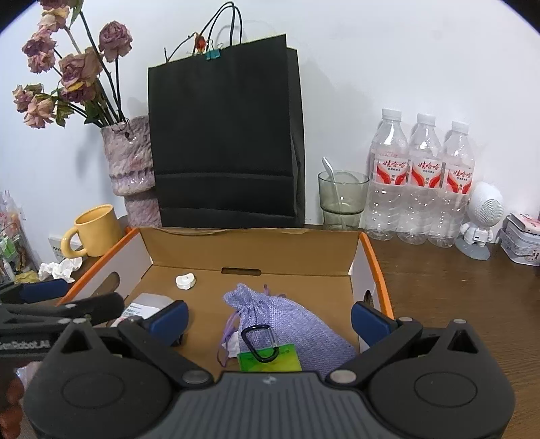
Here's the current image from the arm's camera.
Prompt: i need the depth for pixel (x=239, y=389)
Tell me briefly.
Response: 51 mm from the camera.

Prompt: In three-dimensional space, how far apart are pixel (x=349, y=281) and pixel (x=347, y=119)? Tell me briefly.
Response: The distance is about 270 mm.

Prompt: Report the depth value at pixel (x=347, y=119). Tell me briefly.
Response: Roughly 379 mm.

Prompt: So how far away from us is pixel (x=242, y=224) in this picture? Tell me briefly.
Response: 400 mm from the camera.

Prompt: Range to pixel (x=369, y=188)? Tell me briefly.
Response: I'd estimate 386 mm.

Prompt: How far is pixel (x=453, y=219) from me, looking through this camera? Tell me briefly.
Response: Estimated at 364 mm.

Prompt: In three-dimensional space, how far apart are pixel (x=239, y=389) and pixel (x=453, y=219)? Tell me briefly.
Response: I'd say 466 mm.

